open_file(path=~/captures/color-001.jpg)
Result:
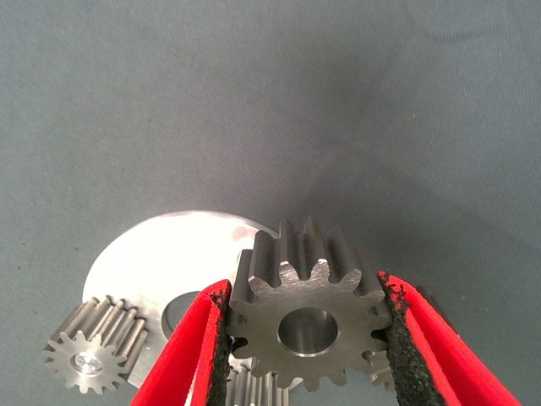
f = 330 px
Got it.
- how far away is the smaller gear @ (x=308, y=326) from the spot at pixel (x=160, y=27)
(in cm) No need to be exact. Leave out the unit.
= 13
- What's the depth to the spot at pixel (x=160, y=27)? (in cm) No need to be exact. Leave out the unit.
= 13
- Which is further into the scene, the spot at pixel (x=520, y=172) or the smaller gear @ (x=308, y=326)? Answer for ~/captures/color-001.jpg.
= spot at pixel (x=520, y=172)
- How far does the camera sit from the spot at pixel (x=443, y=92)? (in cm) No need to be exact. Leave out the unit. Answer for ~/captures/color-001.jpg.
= 14
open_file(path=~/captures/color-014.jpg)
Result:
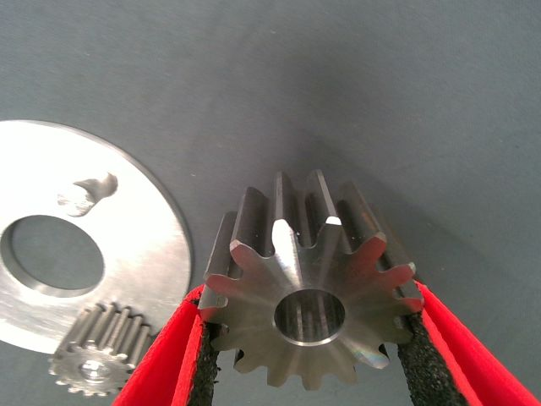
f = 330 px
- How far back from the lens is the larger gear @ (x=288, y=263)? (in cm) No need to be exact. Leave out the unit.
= 7
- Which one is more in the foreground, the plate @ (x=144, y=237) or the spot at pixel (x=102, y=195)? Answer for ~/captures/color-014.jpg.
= spot at pixel (x=102, y=195)
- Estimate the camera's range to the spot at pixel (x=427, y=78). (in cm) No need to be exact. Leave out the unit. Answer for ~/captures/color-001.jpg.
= 14
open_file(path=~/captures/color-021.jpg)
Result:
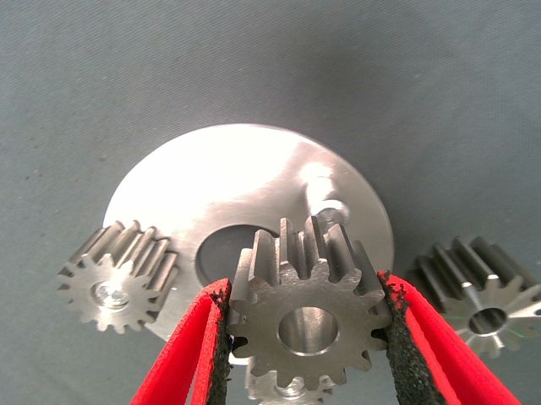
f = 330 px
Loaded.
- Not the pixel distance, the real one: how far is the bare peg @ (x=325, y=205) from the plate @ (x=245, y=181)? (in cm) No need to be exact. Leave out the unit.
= 3
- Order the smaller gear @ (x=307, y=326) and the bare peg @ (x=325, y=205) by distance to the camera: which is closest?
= smaller gear
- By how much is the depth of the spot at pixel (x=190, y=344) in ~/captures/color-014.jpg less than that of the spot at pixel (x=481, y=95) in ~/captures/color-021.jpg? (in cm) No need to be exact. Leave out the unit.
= 6
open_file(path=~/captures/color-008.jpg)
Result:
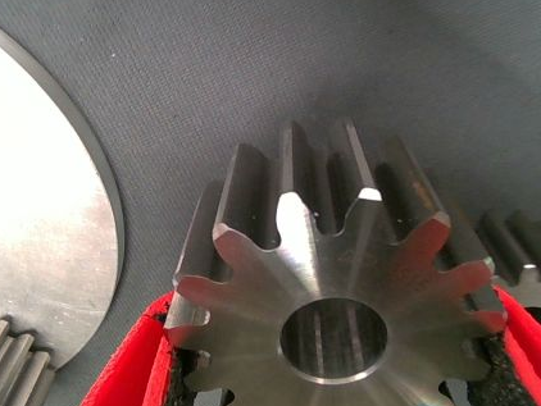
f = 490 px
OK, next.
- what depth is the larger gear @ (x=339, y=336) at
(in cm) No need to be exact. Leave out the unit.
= 8
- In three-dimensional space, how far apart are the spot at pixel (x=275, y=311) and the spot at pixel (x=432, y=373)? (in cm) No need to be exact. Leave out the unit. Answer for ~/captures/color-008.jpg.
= 3
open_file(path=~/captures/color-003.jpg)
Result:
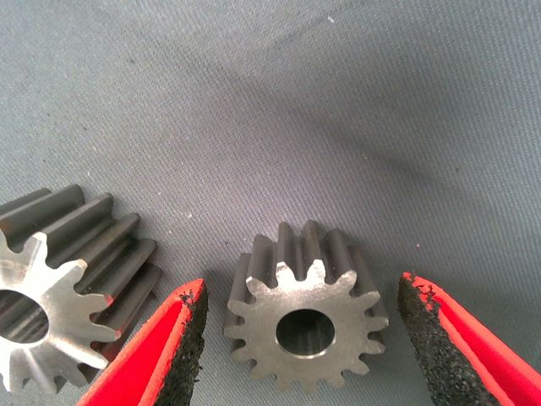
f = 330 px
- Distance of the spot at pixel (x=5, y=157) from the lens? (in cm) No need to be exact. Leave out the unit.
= 9
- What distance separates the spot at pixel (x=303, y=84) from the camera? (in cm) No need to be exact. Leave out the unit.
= 9
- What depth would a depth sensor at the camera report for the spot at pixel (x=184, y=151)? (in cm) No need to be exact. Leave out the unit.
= 9
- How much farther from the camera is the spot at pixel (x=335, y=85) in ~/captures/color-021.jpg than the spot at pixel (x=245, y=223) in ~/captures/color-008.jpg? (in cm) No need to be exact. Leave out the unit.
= 6
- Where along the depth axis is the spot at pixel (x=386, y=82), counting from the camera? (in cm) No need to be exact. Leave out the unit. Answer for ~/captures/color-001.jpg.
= 14
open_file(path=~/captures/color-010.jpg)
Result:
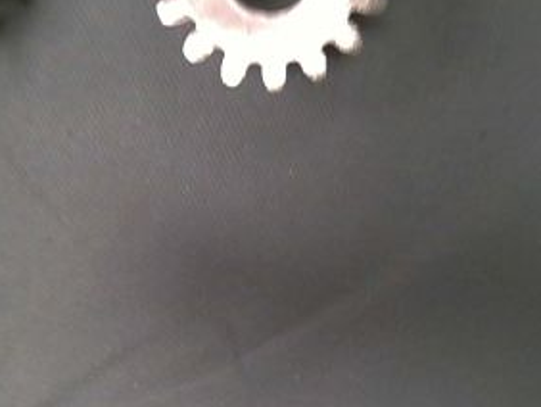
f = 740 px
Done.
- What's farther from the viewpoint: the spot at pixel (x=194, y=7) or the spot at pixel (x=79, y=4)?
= spot at pixel (x=79, y=4)
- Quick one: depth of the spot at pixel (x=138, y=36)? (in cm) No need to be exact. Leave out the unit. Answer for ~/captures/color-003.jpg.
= 8
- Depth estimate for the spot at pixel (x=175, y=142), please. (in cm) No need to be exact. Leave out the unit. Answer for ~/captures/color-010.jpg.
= 17
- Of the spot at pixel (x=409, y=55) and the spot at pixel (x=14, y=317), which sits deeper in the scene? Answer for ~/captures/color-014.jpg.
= spot at pixel (x=14, y=317)
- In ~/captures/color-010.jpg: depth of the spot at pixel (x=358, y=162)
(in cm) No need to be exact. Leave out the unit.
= 17
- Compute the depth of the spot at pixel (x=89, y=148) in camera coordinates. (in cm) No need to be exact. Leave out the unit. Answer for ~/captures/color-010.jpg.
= 17
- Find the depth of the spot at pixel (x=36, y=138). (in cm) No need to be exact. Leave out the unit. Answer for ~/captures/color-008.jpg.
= 12
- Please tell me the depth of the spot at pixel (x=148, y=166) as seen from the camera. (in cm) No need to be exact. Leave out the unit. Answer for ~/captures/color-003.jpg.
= 9
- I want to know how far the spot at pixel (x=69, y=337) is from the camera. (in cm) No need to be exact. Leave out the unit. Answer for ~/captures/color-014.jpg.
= 16
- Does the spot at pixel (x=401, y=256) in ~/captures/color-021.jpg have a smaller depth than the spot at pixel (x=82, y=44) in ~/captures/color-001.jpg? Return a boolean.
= False
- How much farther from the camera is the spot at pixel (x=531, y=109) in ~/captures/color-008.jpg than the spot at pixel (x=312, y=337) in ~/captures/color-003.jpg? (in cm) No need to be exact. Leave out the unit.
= 3
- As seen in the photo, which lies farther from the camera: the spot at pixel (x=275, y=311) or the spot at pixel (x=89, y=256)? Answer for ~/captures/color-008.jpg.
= spot at pixel (x=89, y=256)
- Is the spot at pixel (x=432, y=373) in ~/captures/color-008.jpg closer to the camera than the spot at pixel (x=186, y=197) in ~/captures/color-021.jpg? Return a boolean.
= True
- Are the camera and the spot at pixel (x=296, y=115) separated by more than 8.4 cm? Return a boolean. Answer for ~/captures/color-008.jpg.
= True
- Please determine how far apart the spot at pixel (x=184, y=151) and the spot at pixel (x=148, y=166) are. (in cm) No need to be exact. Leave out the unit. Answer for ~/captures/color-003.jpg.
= 1
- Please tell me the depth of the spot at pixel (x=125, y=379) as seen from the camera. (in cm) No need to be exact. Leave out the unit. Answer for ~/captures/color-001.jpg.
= 16
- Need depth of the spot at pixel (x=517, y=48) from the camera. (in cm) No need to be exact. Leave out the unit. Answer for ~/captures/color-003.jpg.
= 8
